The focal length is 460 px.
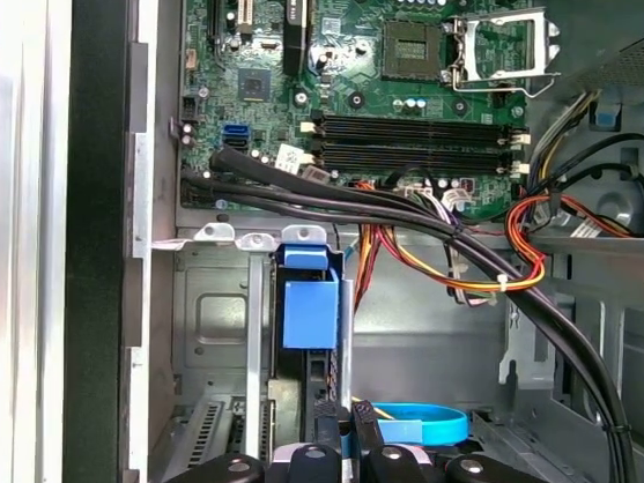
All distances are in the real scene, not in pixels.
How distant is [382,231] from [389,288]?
0.088 meters

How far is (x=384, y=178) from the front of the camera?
12.39 inches

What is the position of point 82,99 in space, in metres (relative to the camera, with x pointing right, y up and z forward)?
(-0.081, 0.048, 0.152)

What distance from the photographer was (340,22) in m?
0.320

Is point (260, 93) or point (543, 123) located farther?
point (543, 123)

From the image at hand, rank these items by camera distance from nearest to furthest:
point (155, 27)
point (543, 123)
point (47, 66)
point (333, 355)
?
point (155, 27) < point (333, 355) < point (47, 66) < point (543, 123)

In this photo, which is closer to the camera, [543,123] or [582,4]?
[582,4]

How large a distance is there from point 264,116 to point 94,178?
0.178m

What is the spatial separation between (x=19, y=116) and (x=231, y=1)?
6.60 inches

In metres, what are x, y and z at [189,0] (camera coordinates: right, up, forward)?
(-0.091, 0.165, 0.308)

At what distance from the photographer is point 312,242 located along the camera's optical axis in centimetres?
17.8

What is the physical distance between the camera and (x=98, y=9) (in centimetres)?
15.2

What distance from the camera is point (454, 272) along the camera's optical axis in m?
0.281

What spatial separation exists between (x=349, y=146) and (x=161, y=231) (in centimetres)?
13.6

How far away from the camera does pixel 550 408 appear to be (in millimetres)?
299

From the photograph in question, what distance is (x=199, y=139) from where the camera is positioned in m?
0.310

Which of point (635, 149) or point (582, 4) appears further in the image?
point (635, 149)

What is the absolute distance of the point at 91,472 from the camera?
0.155 metres

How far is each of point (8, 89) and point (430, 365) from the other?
36.3 cm

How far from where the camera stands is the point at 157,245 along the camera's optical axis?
17.6 cm

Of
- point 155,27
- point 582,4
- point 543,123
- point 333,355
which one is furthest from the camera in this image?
point 543,123

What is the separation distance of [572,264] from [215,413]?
245 mm

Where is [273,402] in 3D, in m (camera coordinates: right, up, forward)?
(-0.019, -0.064, 0.183)
